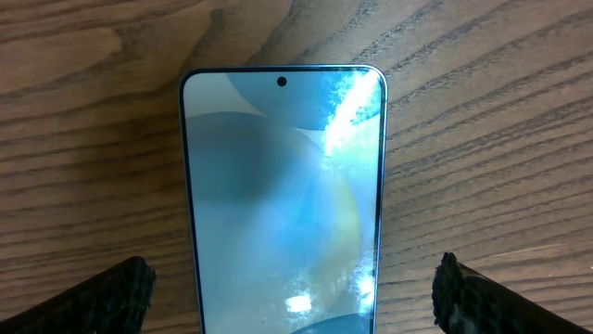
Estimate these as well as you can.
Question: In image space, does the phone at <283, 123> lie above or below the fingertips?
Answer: above

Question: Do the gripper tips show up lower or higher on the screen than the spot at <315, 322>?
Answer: higher

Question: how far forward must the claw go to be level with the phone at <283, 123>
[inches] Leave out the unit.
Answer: 1.3

